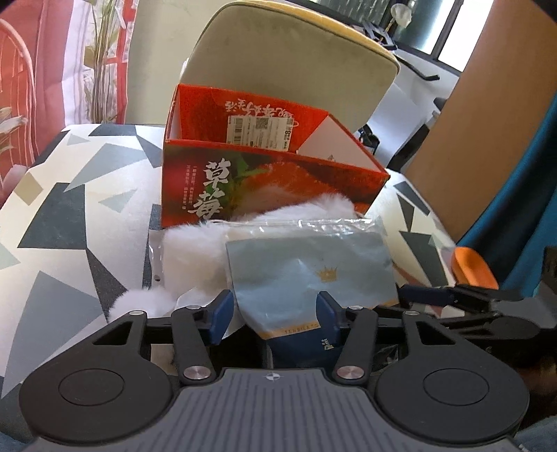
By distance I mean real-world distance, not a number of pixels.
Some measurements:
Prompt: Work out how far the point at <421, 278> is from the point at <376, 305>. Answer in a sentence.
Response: A straight line from the point at <421, 278> to the point at <376, 305> would be 0.257 m long.

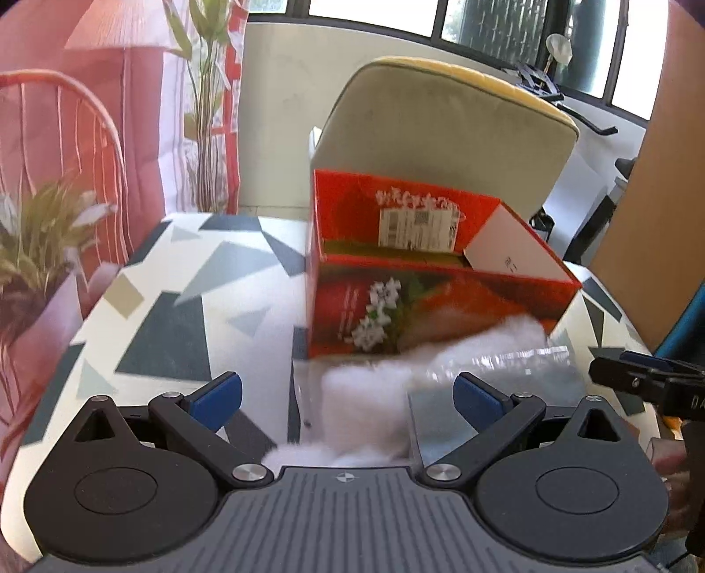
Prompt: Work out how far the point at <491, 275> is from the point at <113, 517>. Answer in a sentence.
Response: A straight line from the point at <491, 275> to the point at <113, 517> would be 0.316 m long.

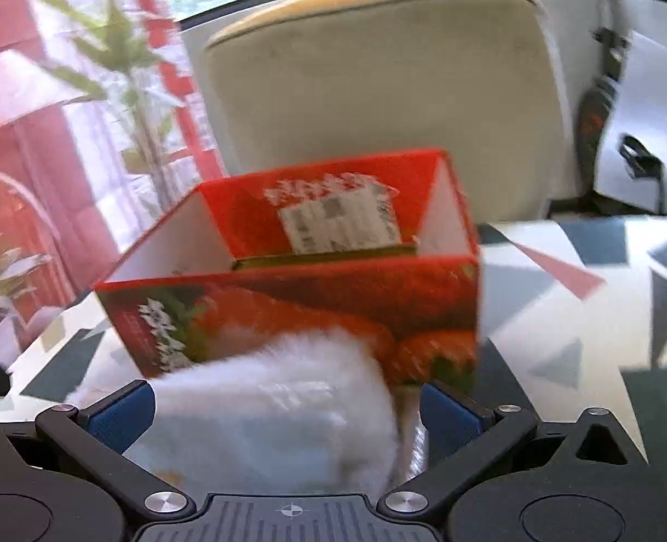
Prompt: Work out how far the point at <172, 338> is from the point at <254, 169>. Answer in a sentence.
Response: A straight line from the point at <172, 338> to the point at <254, 169> would be 0.310 m long.

